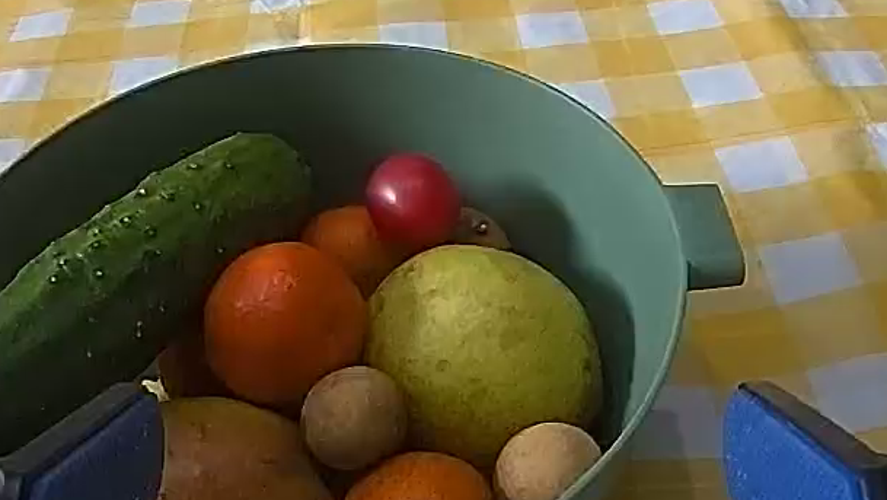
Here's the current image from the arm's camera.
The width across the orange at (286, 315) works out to 4.3 cm.
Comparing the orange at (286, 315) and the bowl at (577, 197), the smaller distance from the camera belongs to the orange.
